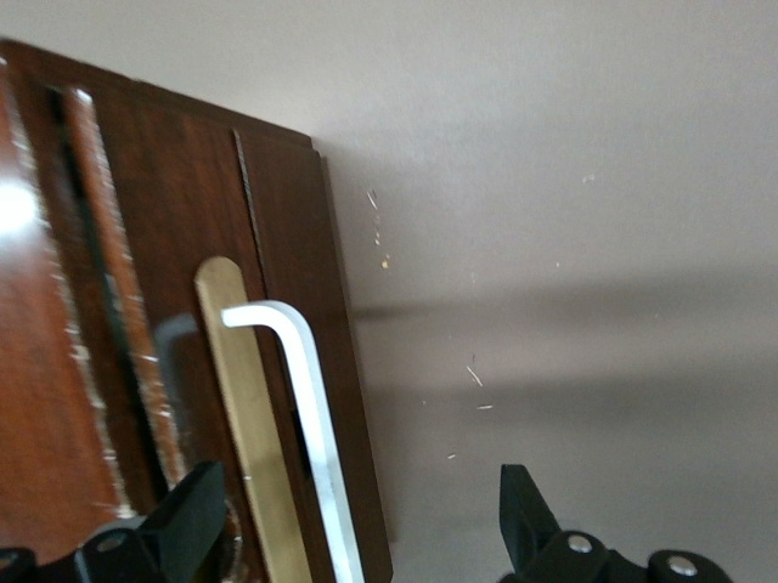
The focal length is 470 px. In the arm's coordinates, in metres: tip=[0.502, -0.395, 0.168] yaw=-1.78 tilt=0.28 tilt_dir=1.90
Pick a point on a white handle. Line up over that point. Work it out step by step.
White handle: pixel (274, 315)
Where the gripper would land: (437, 329)
Gap right in the image ~ -0.039 m
Gap up in the image ~ 0.051 m
Image right, in the arm's axes = (cos(yaw), sin(yaw)) = (cos(-1.78), sin(-1.78)) = (-0.208, -0.978)
Image up, in the arm's axes = (-sin(yaw), cos(yaw)) = (0.978, -0.208)
Move = gap right * image right + gap up * image up = -0.039 * (-0.208, -0.978) + 0.051 * (0.978, -0.208) = (0.058, 0.028) m
Goal = tip + move = (0.502, -0.395) + (0.058, 0.028) = (0.560, -0.367) m
Length of the move = sqrt(0.058**2 + 0.028**2) = 0.064 m
Lined up before moving (within 0.02 m)? 0.064 >= 0.02, so no
